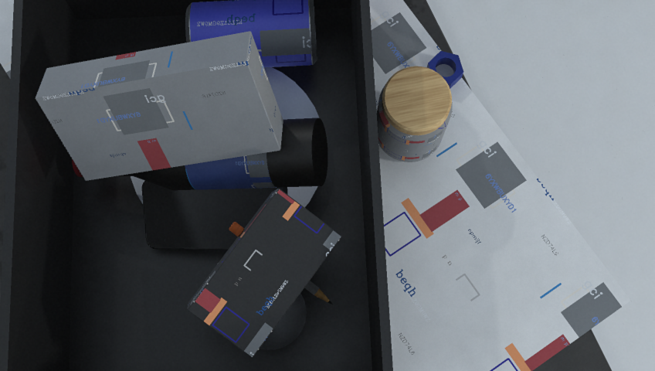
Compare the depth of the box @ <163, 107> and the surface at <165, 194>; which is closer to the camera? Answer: The box @ <163, 107>.
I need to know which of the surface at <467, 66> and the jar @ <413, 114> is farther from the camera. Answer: The surface at <467, 66>.
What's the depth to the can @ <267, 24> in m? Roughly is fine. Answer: 0.85 m.
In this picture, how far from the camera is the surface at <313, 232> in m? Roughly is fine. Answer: 0.73 m.
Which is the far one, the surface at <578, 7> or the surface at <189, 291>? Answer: The surface at <578, 7>.
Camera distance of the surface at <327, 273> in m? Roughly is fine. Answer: 0.88 m.
